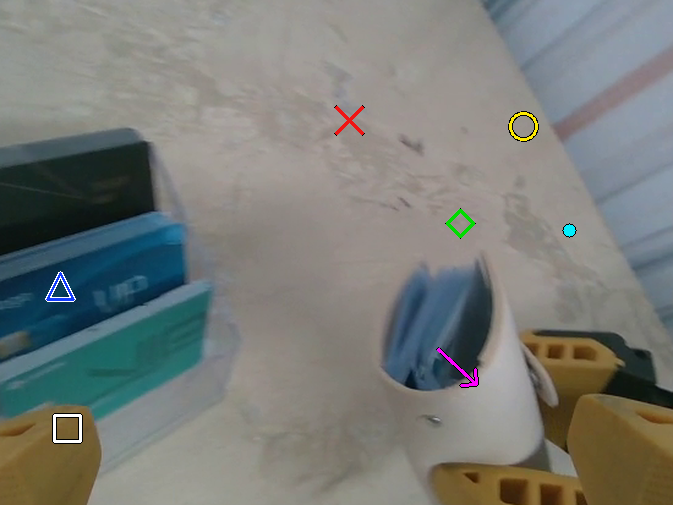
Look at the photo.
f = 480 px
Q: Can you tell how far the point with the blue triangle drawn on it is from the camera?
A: 17.5 centimetres
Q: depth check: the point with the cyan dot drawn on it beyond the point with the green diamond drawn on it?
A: yes
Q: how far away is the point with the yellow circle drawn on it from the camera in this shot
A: 60.7 centimetres
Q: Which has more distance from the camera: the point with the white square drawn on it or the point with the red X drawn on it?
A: the point with the red X drawn on it
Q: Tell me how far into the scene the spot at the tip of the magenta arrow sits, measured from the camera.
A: 14.2 centimetres
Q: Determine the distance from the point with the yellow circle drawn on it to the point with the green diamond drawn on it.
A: 24.8 centimetres
